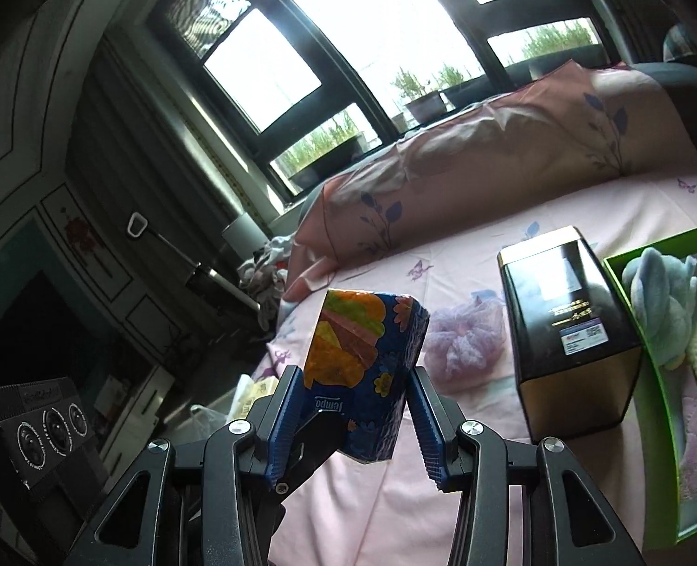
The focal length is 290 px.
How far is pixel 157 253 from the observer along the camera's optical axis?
186.1 centimetres

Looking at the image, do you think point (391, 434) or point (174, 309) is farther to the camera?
point (174, 309)

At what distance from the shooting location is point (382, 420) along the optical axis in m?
0.103

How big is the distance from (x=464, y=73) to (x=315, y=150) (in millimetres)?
841

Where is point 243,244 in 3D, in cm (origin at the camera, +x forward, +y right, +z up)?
(127.2, -49.1, 18.5)

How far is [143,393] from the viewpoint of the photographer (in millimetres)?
1593

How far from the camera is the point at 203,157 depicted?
1.247m

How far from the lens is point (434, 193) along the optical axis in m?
0.587

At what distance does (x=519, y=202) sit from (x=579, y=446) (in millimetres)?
480

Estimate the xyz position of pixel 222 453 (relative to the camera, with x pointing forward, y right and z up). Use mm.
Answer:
(62, -35, -46)

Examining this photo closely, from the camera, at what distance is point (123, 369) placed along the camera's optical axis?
5.420 ft

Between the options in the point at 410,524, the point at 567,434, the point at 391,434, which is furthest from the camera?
the point at 410,524

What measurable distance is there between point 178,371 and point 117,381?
1.834ft

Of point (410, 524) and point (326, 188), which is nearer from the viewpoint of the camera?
point (410, 524)

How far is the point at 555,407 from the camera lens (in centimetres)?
14.6

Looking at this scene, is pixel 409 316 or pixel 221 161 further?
pixel 221 161

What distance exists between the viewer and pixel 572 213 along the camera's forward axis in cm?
37.2

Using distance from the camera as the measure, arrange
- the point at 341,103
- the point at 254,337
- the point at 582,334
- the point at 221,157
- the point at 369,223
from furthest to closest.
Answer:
the point at 254,337, the point at 221,157, the point at 341,103, the point at 369,223, the point at 582,334

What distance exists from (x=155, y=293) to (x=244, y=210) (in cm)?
143.1

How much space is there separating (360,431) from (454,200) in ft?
1.862

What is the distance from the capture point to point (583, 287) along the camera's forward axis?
0.500 feet

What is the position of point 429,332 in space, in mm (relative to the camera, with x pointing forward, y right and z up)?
(344, 100, -61)

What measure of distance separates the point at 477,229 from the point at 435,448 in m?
0.532
